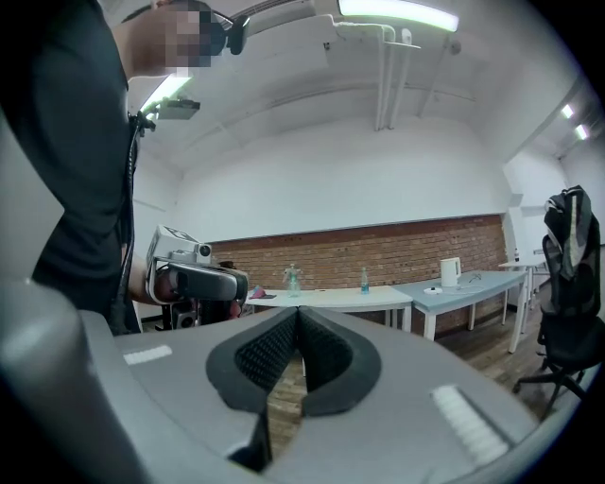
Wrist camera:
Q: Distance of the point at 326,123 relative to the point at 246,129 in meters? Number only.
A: 1.21
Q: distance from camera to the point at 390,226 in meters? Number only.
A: 1.44
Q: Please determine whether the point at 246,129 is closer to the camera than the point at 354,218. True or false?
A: False.
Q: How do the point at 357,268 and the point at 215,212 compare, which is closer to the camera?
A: point at 357,268
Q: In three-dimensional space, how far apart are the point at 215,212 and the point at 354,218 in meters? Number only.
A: 1.91
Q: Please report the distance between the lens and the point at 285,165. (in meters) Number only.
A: 1.76
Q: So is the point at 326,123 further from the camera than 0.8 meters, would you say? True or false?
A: True.
